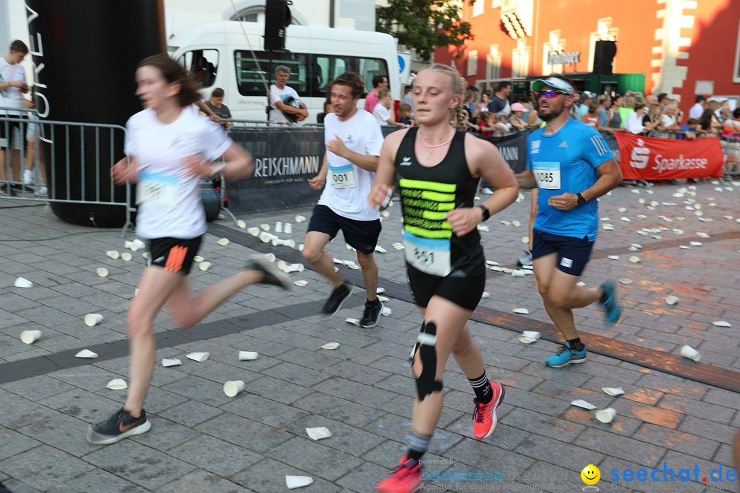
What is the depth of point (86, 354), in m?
4.508
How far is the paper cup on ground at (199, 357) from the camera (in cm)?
461.7
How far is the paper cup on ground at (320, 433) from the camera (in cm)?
362.5
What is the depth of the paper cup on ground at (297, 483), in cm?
314.5
